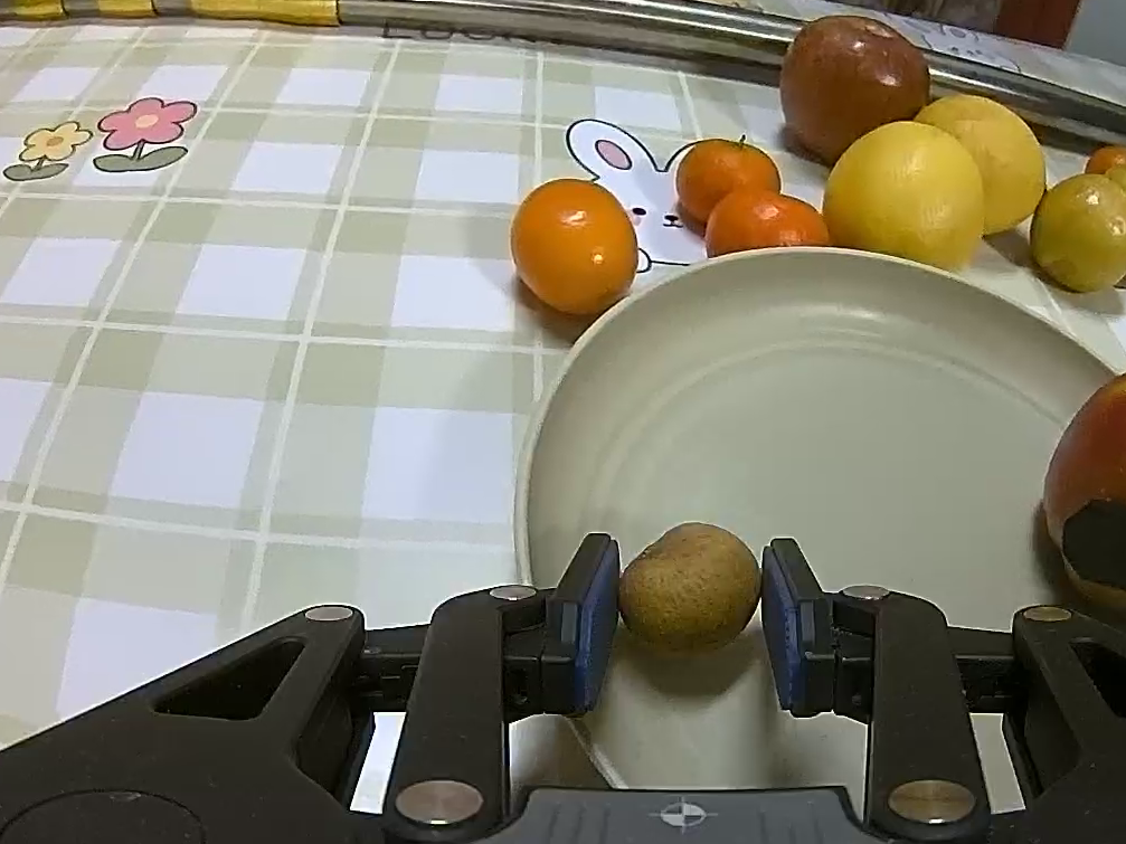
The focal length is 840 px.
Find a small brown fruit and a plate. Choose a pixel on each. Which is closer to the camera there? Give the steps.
Small brown fruit: pixel (690, 585), depth ≈ 14.0 cm
Plate: pixel (813, 376), depth ≈ 23.4 cm
Compare the depths: 14.0 < 23.4
Closer: small brown fruit
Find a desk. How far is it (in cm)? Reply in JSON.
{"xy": [198, 320], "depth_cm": 20.6}
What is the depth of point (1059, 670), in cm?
8.0
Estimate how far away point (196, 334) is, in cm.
20.3
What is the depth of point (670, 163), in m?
0.31
